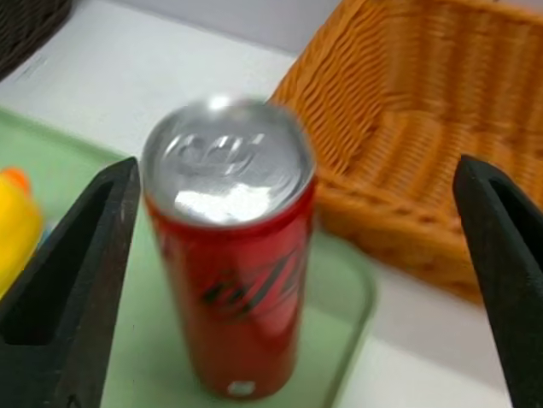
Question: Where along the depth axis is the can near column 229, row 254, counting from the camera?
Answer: 16.8 centimeters

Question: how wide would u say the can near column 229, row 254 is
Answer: 4.9 centimeters

